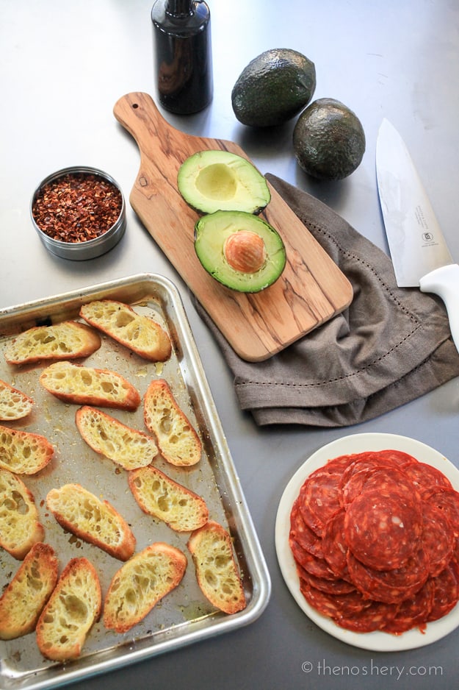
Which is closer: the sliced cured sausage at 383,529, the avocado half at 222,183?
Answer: sliced cured sausage
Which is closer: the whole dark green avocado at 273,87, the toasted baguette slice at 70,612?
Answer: toasted baguette slice
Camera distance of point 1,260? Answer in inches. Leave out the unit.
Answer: 36.7
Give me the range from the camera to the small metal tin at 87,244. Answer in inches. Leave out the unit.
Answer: 35.1
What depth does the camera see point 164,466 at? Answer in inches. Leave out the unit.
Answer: 33.0
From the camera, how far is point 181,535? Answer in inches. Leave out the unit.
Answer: 32.0
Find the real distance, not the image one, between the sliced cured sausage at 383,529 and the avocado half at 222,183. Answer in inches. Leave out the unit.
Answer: 14.2
